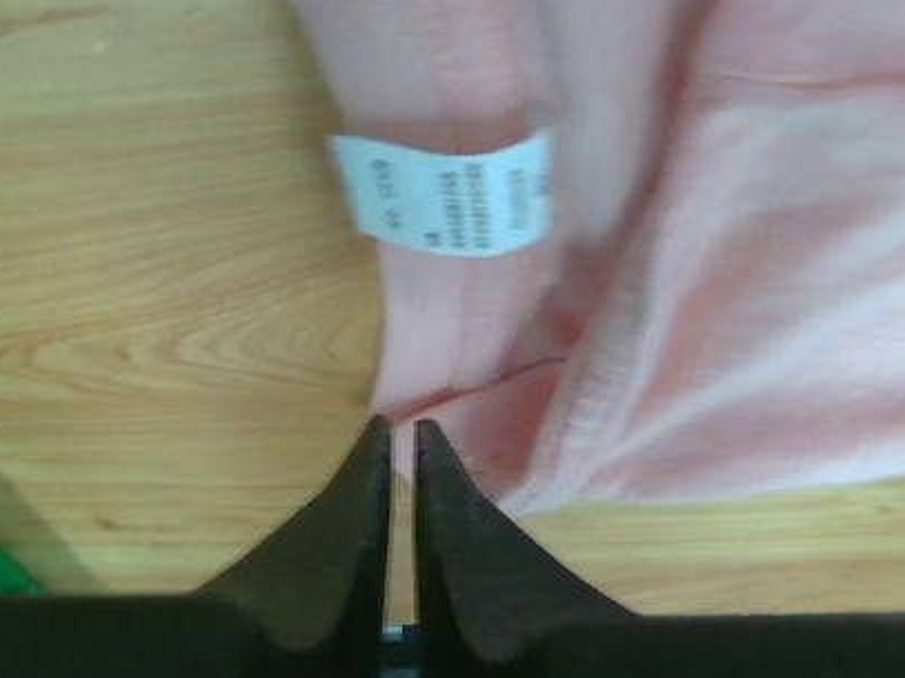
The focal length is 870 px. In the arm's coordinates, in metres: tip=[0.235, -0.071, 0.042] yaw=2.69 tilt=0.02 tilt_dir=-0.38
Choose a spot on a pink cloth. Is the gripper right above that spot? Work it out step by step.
Pink cloth: at (797, 12)
Where the gripper would land: (407, 299)
Offset right in the image: about 0.053 m
Offset up in the image: about 0.065 m
Image right, in the arm's axes = (cos(yaw), sin(yaw)) = (cos(2.69), sin(2.69)) = (-0.900, 0.436)
Image up, in the arm's axes = (-sin(yaw), cos(yaw)) = (-0.436, -0.900)
Move = offset right * image right + offset up * image up = 0.053 * (-0.900, 0.436) + 0.065 * (-0.436, -0.900) = (-0.076, -0.035) m
Target = tip + move = (0.235, -0.071) + (-0.076, -0.035) = (0.159, -0.106) m
Distance to move = sqrt((-0.076)^2 + (-0.035)^2) = 0.084 m
Lined up (within 0.02 m)? 0.084 >= 0.02, so no
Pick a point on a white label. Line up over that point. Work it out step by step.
White label: at (441, 203)
Where the gripper would land: (407, 299)
Offset right in the image: about 0.005 m
Offset up in the image: about 0.028 m
Image right, in the arm's axes = (cos(yaw), sin(yaw)) = (cos(2.69), sin(2.69)) = (-0.900, 0.436)
Image up, in the arm's axes = (-sin(yaw), cos(yaw)) = (-0.436, -0.900)
Move = offset right * image right + offset up * image up = 0.005 * (-0.900, 0.436) + 0.028 * (-0.436, -0.900) = (-0.017, -0.023) m
Target = tip + move = (0.235, -0.071) + (-0.017, -0.023) = (0.218, -0.094) m
Distance to move = sqrt((-0.017)^2 + (-0.023)^2) = 0.029 m
Lined up already (within 0.02 m)? 0.029 >= 0.02, so no
